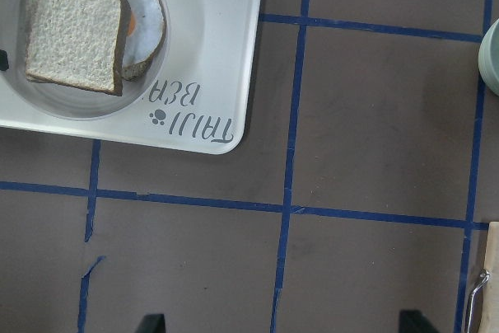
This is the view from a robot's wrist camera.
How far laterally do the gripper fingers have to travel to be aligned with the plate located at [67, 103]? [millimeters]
238 millimetres to the left
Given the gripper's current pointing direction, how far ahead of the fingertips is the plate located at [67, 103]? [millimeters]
322 millimetres
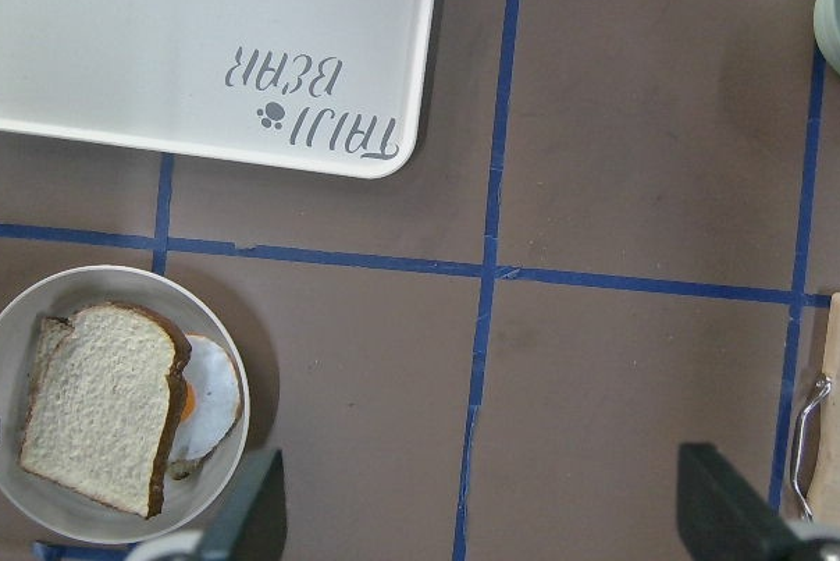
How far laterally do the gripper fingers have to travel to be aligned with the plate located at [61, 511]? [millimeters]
279 millimetres to the left
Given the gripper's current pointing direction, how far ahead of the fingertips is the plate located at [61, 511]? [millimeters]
288 millimetres
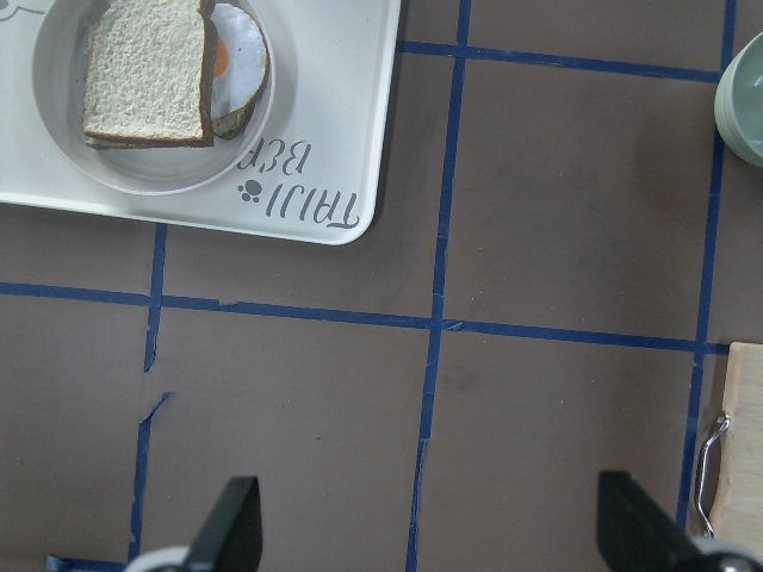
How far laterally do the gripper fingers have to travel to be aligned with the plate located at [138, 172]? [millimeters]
225 millimetres to the left
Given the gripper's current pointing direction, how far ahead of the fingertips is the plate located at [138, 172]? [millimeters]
334 millimetres
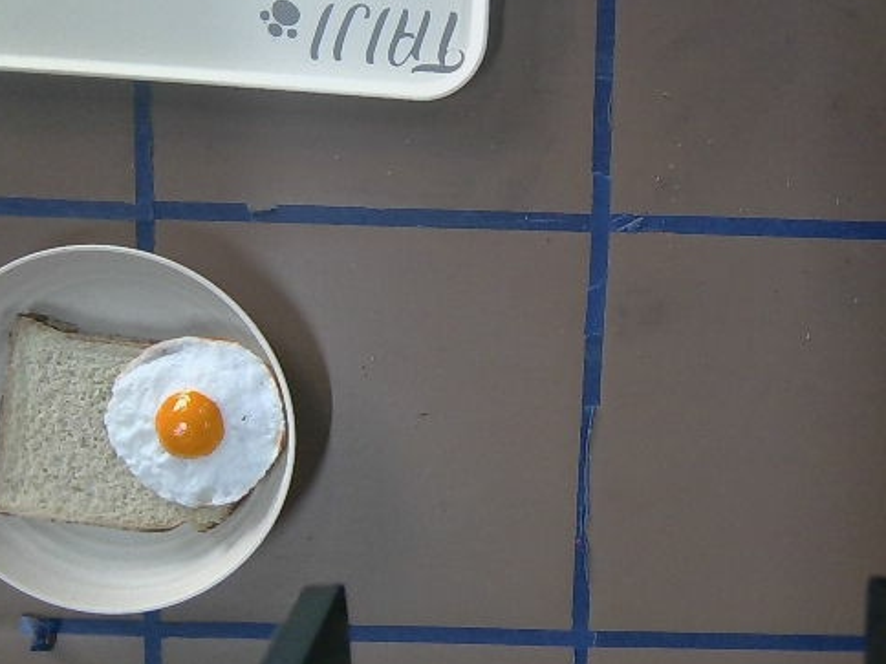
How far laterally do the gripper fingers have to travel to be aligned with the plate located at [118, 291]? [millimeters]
237 millimetres to the left
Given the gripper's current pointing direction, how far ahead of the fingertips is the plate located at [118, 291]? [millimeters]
297 millimetres
